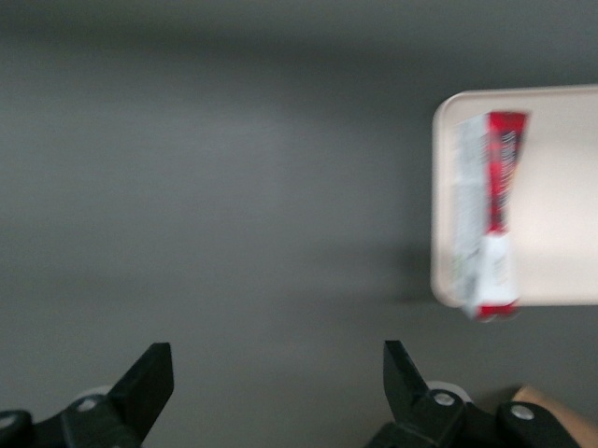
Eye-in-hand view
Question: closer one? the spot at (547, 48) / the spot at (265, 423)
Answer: spot at (547, 48)

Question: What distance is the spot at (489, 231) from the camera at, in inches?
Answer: 14.3

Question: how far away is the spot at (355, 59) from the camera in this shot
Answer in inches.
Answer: 17.4

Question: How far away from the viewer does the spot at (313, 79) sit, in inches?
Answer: 17.7

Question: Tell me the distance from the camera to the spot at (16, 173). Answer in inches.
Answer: 19.0

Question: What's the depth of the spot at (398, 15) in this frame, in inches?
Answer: 17.1

